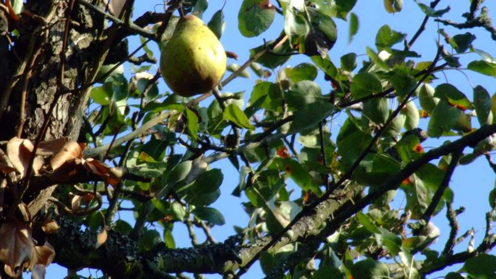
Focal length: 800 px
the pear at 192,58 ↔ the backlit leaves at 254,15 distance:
4.2 in.
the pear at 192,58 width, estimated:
2.7 in.
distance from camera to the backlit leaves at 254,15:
34.8 in.
